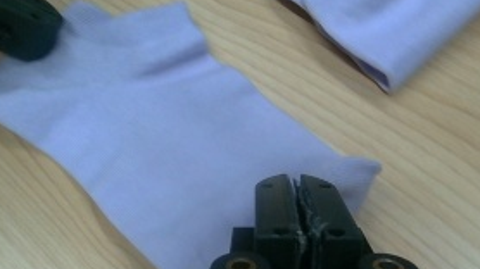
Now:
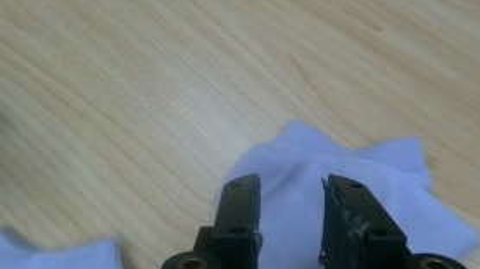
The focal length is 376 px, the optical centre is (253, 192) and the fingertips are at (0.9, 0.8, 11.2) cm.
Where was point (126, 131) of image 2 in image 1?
out of view
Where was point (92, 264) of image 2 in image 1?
[166, 18]
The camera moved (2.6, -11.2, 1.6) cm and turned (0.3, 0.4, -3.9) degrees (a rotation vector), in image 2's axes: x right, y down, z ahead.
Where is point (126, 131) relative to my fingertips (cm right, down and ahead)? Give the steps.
In image 1: out of view, so can't triangulate
Depth by eye ≈ 19.4 cm
Right of the camera = (x - centre x) * depth / focal length = (126 - 253) * 19.4 / 376 = -6.6 cm
Down from the camera = (y - centre y) * depth / focal length = (131 - 192) * 19.4 / 376 = -3.1 cm
From the fingertips = (right, down, depth) - fingertips = (-6.6, -3.1, 19.4) - (0.9, 0.8, 11.2) = (-7.5, -3.9, 8.2) cm
If I closed now, would that point be between the fingertips? no
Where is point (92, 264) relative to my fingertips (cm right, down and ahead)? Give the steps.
In image 1: (166, 18)
Lens distortion: small
Without the rotation = (166, 18) rotated by (-0.3, -0.4, 3.9) degrees = (175, 15)
Parallax in y = 15 - 264 = -249 px
Pixels from centre = 15 - 192 = -177 px
Depth = (focal length * move down - pixels from centre * move ahead) / parallax = (376 * (-11.2) - (-177) * 1.6) / (-249) = (-4211.2 - (-283.2)) / (-249) = -3928 / (-249) = 15.8 cm
Right of the camera = (x - centre x) * depth / focal length = (92 - 253) * 15.8 / 376 = -6.8 cm
Down from the camera = (y - centre y) * depth / focal length = (264 - 192) * 15.8 / 376 = 3.0 cm
From the fingertips = (right, down, depth) - fingertips = (-6.8, 3.0, 15.8) - (0.9, 0.8, 11.2) = (-7.7, 2.2, 4.6) cm
If I closed now, would that point be between the fingertips? no
